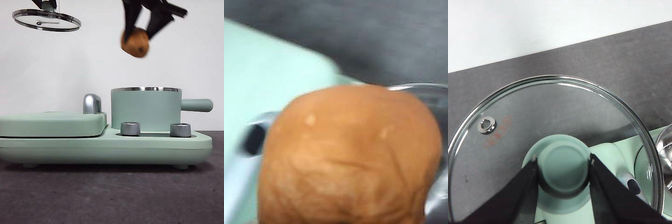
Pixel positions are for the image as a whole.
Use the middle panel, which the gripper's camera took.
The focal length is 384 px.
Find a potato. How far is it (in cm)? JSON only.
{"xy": [349, 207], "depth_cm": 7.3}
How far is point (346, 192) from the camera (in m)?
0.07
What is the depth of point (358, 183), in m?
0.07
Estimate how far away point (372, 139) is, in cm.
7.6
